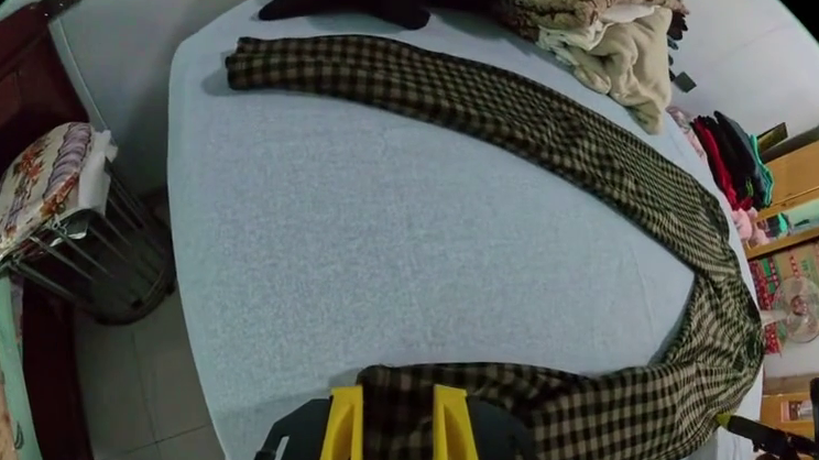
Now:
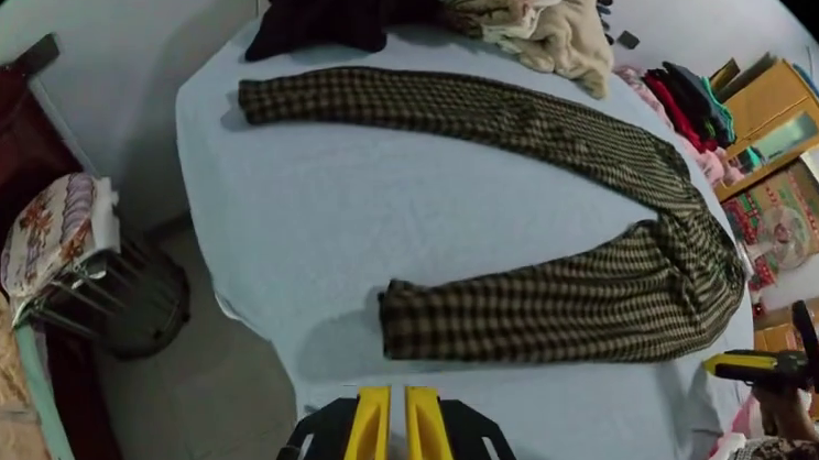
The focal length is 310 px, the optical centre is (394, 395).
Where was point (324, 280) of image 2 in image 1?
[275, 305]
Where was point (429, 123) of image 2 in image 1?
[457, 117]
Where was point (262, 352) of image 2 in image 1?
hidden
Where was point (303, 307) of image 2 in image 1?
[243, 339]
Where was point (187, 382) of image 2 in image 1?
[162, 358]
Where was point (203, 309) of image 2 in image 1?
hidden
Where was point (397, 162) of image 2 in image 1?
[407, 158]
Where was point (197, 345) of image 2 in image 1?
[178, 320]
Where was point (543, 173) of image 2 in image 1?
[583, 203]
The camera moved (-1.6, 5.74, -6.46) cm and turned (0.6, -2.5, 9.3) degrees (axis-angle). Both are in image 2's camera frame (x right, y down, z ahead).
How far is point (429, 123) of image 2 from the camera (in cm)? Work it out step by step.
Same point in image 1: (457, 117)
Lens distortion: too large to triangulate
Depth ≈ 28.6 cm
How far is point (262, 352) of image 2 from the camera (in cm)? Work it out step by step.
Same point in image 1: hidden, so can't triangulate
Depth ≈ 108.4 cm
